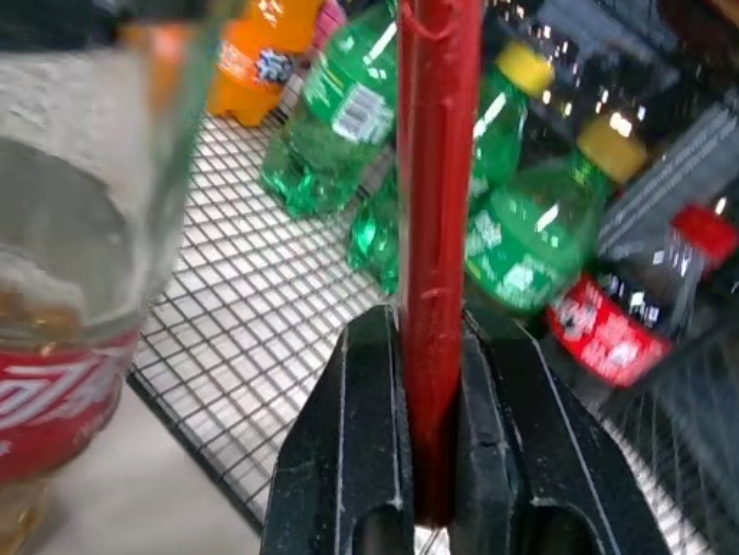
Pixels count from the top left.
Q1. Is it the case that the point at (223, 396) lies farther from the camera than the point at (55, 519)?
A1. yep

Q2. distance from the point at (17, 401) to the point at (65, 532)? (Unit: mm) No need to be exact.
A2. 94

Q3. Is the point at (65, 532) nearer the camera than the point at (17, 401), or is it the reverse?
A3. point at (17, 401)

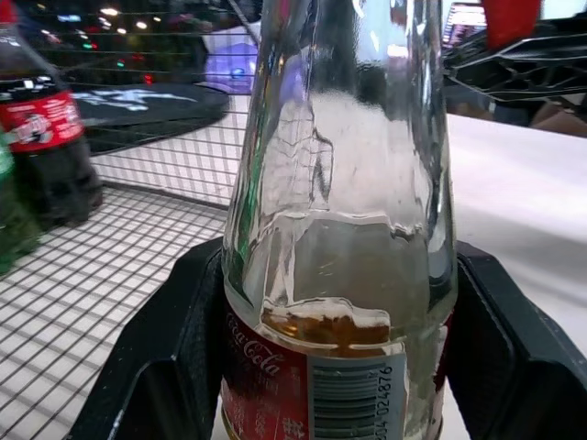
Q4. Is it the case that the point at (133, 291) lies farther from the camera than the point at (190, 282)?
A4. yep

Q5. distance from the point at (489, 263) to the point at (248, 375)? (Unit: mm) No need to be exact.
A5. 53

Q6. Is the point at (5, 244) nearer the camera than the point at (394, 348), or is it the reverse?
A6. point at (394, 348)

